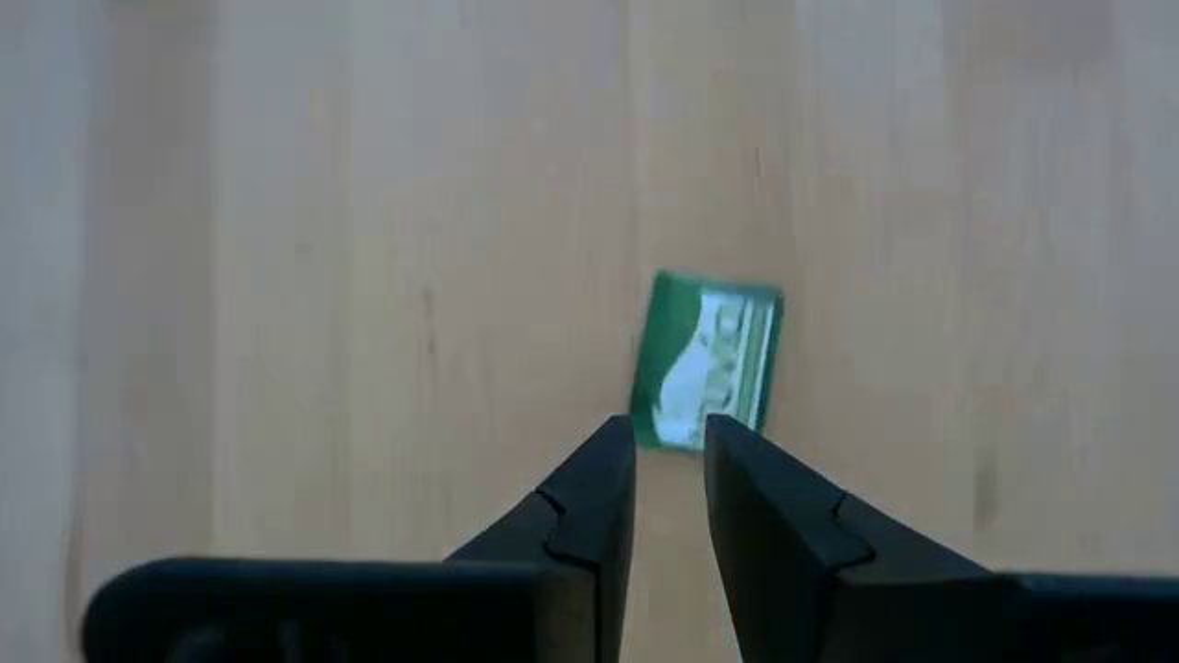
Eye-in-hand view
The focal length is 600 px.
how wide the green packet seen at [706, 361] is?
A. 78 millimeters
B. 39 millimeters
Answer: B. 39 millimeters
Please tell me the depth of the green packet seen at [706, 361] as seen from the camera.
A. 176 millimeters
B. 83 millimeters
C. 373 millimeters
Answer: A. 176 millimeters
